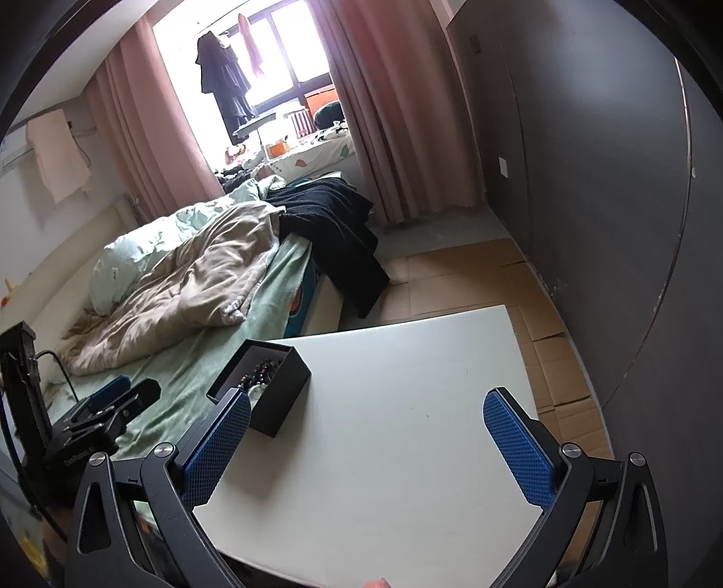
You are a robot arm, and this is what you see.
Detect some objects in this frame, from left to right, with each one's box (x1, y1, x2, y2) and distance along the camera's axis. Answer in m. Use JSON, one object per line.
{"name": "light green quilt", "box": [48, 235, 311, 460], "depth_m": 0.492}
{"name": "beige blanket", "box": [59, 201, 282, 375], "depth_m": 0.644}
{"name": "black open box", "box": [207, 339, 311, 437], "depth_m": 0.320}
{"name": "black cloth", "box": [266, 178, 389, 318], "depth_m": 0.991}
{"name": "flattened brown cardboard", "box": [520, 300, 565, 341], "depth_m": 0.835}
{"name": "flattened brown cardboard", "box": [526, 365, 554, 412], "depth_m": 0.650}
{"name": "flattened brown cardboard", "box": [539, 409, 562, 442], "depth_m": 0.592}
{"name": "flattened brown cardboard", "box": [554, 398, 611, 459], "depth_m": 0.541}

